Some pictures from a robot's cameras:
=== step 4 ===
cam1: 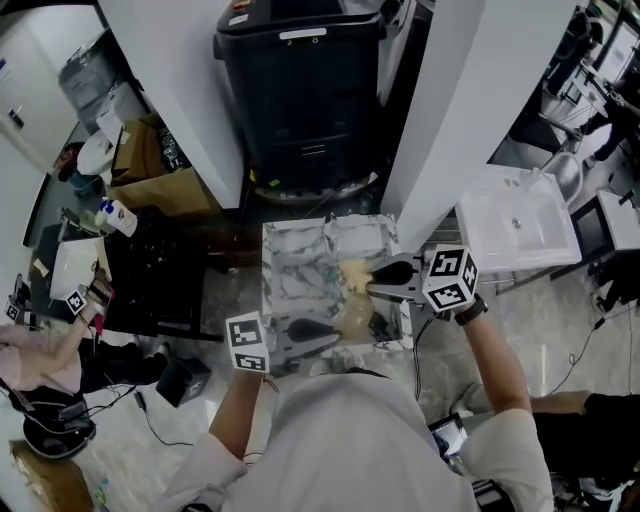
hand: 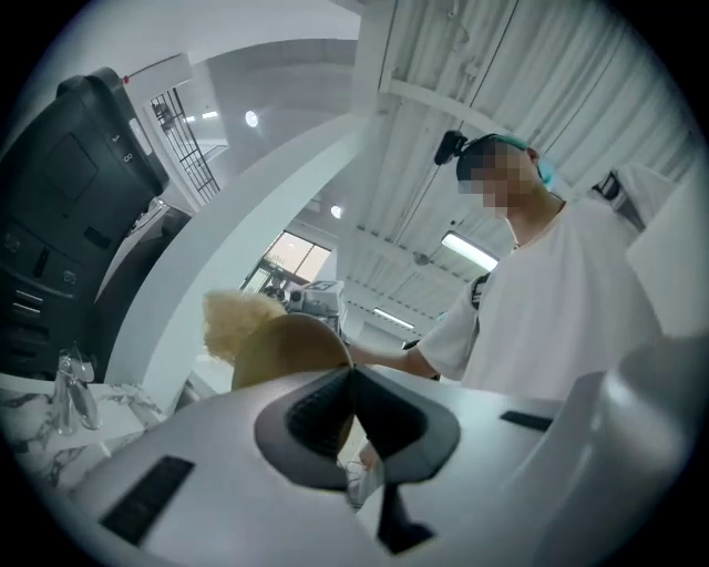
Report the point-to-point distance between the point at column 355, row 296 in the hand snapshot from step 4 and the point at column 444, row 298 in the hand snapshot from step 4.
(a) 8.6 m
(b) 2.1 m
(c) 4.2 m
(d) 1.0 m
(b) 2.1 m
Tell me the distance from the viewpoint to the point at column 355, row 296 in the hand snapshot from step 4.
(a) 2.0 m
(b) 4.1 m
(b) 4.1 m
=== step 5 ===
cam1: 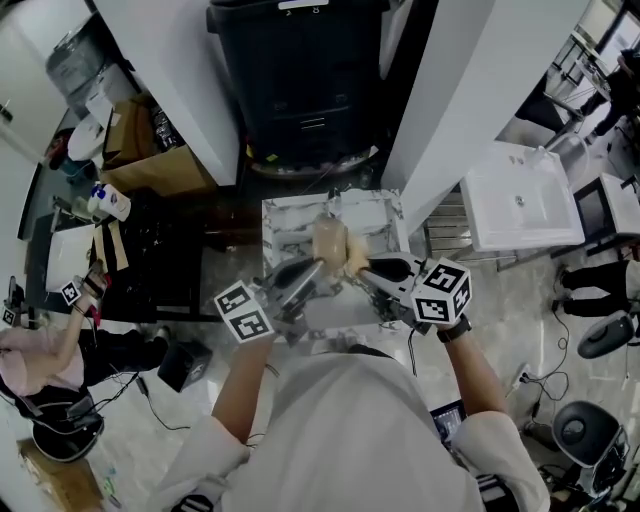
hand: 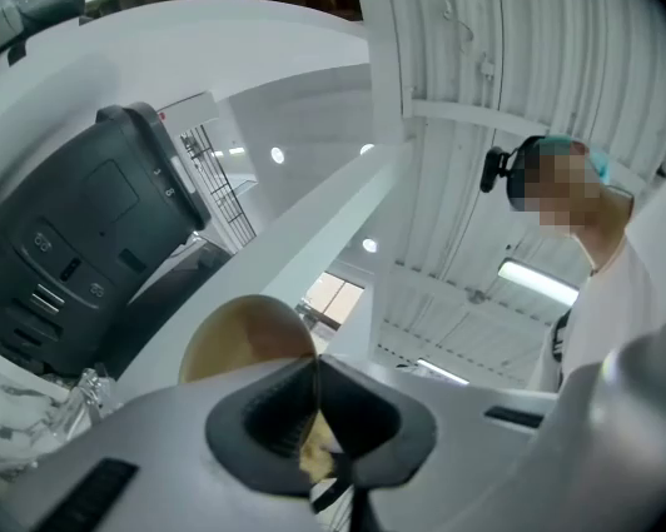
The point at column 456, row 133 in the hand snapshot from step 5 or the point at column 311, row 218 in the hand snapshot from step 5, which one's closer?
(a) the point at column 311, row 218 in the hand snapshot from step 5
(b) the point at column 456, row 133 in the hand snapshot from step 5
(a) the point at column 311, row 218 in the hand snapshot from step 5
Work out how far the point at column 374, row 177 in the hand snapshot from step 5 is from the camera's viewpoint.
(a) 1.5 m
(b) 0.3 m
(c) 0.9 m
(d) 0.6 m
(c) 0.9 m
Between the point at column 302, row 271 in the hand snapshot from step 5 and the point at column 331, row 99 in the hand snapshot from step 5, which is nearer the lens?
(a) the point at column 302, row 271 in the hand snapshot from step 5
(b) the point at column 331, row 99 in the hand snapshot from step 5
(a) the point at column 302, row 271 in the hand snapshot from step 5
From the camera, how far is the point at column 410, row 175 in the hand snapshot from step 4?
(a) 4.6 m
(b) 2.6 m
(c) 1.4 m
(c) 1.4 m
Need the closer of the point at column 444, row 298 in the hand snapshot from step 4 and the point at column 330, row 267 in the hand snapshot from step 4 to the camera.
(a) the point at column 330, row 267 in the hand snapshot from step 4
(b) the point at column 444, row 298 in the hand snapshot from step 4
(b) the point at column 444, row 298 in the hand snapshot from step 4
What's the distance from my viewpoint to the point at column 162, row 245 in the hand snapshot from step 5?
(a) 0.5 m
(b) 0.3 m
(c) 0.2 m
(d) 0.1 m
(a) 0.5 m
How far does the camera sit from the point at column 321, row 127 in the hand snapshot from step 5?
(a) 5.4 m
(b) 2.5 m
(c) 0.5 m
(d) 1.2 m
(b) 2.5 m
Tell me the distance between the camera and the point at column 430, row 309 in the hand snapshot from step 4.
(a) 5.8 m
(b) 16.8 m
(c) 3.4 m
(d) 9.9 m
(c) 3.4 m
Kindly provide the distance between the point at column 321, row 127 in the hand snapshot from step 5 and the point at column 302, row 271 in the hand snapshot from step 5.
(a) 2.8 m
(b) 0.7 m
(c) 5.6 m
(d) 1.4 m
(a) 2.8 m
